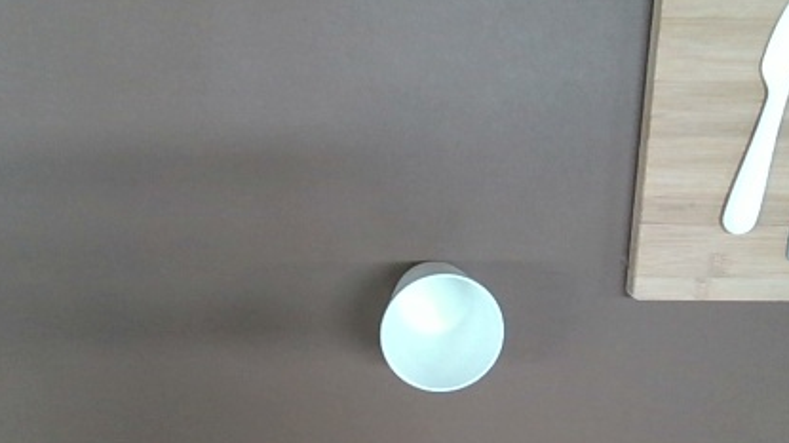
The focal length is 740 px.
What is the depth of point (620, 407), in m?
0.56
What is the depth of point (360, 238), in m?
0.52
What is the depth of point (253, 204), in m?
0.52
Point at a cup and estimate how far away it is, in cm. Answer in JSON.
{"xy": [442, 322], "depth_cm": 52.0}
